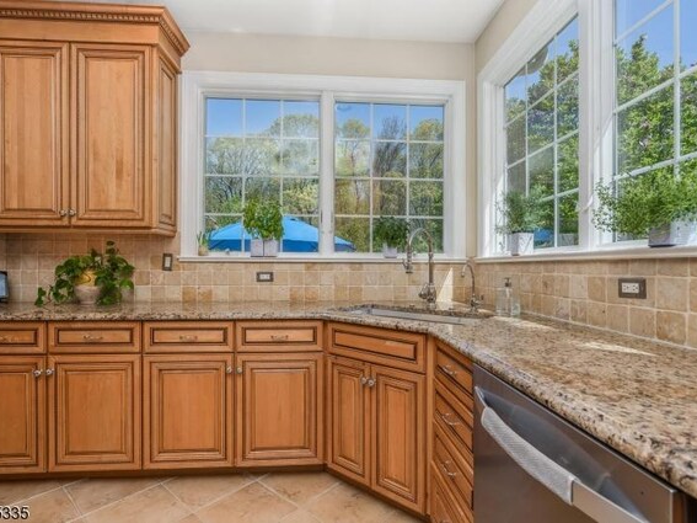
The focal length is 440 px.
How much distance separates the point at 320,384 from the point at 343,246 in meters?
1.07

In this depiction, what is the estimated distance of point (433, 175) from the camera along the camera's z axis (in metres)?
3.17

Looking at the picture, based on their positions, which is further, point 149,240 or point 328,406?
point 149,240

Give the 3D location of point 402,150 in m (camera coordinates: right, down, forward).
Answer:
(0.39, -0.80, 3.16)

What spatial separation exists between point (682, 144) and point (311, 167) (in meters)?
2.17

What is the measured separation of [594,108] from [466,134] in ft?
4.19

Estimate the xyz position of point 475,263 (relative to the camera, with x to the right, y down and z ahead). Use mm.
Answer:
(886, 17, 3037)

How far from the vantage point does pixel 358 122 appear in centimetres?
312

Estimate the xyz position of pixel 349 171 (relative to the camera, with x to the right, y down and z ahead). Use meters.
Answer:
(0.01, -0.64, 3.12)

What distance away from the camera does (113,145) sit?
2.56m

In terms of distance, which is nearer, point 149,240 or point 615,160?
point 615,160

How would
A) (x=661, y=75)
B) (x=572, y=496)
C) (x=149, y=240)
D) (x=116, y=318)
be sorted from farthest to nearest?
(x=149, y=240) → (x=116, y=318) → (x=661, y=75) → (x=572, y=496)

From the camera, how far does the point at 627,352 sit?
1.29 metres

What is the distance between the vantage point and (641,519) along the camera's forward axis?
0.66m

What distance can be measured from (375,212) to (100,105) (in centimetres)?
182

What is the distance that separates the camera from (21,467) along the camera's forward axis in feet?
7.55

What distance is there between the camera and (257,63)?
9.79 ft

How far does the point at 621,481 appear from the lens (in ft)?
2.33

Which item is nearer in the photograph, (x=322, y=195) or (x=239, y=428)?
(x=239, y=428)

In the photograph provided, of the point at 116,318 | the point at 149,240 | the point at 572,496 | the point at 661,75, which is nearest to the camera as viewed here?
the point at 572,496

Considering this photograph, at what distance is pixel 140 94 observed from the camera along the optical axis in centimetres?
257

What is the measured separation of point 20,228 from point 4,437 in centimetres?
113

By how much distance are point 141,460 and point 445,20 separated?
3164mm
